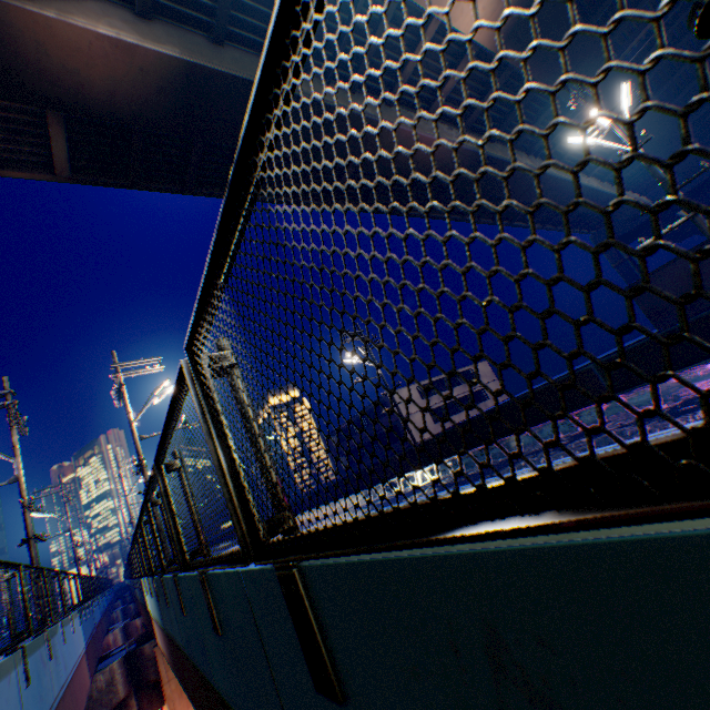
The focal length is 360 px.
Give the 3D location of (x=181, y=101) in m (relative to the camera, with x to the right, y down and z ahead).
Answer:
(-4.86, -7.09, 9.93)

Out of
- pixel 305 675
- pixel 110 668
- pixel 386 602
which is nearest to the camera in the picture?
pixel 386 602

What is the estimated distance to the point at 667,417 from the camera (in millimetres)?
415

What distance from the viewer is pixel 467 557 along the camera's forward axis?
86 cm

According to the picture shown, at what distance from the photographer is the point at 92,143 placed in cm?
1155

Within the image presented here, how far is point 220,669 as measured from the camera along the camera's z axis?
3.85 meters

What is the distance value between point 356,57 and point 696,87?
2635cm

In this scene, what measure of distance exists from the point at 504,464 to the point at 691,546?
10.5 m

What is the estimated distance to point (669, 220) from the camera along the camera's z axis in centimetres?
4559

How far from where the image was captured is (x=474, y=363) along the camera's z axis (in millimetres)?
602

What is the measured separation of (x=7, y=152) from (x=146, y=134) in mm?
3967

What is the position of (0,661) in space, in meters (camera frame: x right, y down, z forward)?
(-4.75, 4.11, 4.76)

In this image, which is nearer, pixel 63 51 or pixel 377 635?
pixel 377 635

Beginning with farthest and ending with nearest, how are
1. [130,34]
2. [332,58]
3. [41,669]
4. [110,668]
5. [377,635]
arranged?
1. [110,668]
2. [332,58]
3. [130,34]
4. [41,669]
5. [377,635]

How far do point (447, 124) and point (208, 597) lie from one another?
19.9 metres

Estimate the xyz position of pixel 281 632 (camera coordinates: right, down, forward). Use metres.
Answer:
(-0.42, 1.60, 2.04)

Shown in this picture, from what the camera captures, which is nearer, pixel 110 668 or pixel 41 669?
pixel 41 669

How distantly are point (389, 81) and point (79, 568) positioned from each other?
32.7 m

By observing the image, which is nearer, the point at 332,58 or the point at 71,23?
the point at 71,23

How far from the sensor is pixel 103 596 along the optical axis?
1169 inches

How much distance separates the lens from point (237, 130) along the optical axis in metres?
11.3

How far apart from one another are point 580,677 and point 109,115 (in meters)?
13.3

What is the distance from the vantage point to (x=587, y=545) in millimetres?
636
